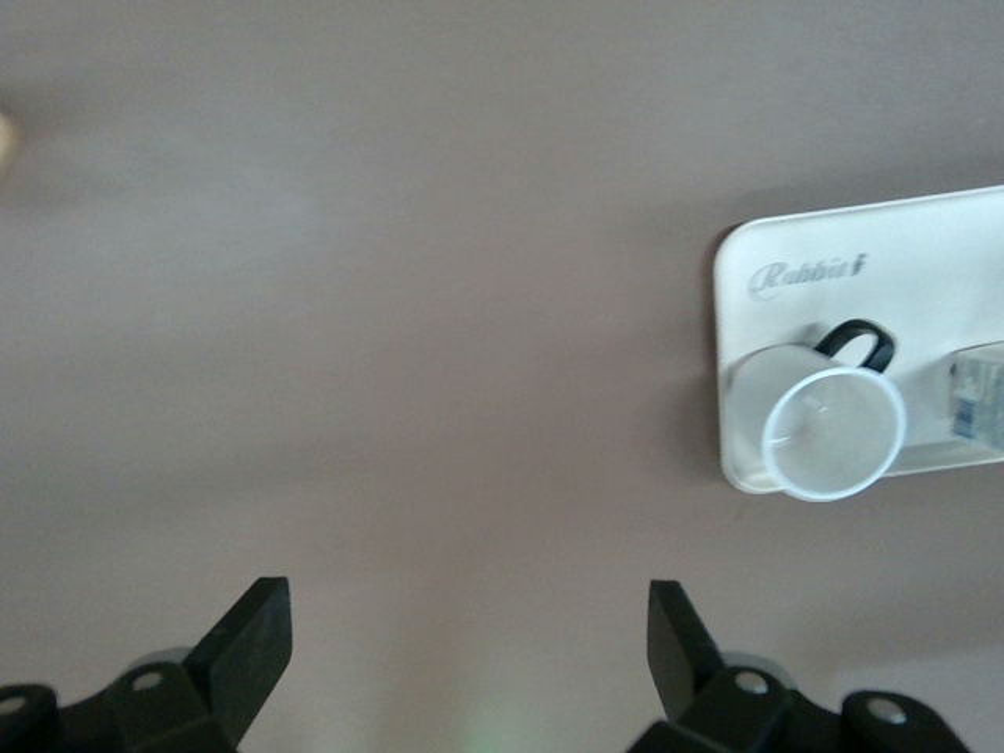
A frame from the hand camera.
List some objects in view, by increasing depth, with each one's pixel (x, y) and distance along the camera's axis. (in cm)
1. white tray: [929, 270], 45.9 cm
2. white mug: [822, 430], 48.7 cm

